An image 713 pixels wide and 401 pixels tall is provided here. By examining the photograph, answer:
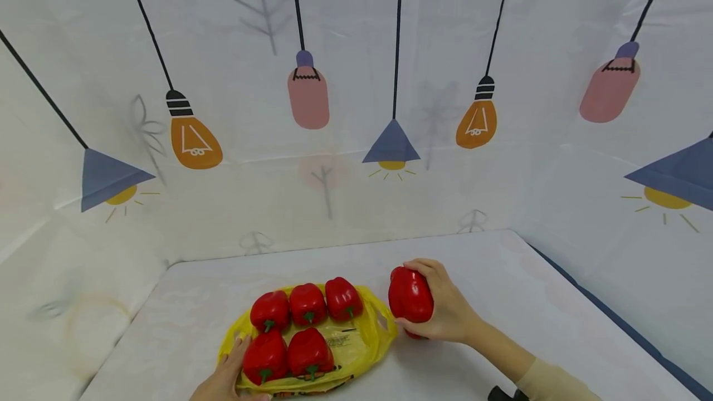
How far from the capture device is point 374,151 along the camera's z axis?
58.5 centimetres

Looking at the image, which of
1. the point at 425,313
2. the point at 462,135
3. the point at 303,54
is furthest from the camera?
the point at 462,135

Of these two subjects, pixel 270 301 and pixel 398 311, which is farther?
pixel 270 301

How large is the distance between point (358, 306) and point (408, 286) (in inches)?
7.79

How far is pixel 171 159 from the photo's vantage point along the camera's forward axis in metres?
0.550

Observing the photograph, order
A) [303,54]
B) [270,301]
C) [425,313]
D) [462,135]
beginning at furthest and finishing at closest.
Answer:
[462,135], [270,301], [303,54], [425,313]

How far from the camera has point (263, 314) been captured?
491 millimetres

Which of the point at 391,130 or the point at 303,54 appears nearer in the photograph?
the point at 303,54

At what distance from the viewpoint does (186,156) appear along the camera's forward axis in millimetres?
540

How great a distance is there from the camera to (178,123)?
50.4cm

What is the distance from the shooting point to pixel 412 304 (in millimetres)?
384

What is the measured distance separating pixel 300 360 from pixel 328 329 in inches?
4.37

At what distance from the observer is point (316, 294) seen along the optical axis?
52.9cm

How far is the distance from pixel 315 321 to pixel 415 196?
40.9 centimetres

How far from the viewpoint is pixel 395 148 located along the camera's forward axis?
58.0 cm

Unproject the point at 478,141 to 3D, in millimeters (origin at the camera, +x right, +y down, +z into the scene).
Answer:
(293, -161, 611)

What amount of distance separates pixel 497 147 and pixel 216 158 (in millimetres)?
647

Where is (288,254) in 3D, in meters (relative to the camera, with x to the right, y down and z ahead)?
(-0.194, 0.168, 0.727)

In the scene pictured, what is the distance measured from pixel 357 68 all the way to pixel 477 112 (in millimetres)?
289

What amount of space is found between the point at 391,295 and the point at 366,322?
0.146 meters

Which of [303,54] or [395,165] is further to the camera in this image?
[395,165]

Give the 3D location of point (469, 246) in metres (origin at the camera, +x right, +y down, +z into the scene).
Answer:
(0.317, 0.138, 0.717)

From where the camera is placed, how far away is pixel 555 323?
52.5 centimetres
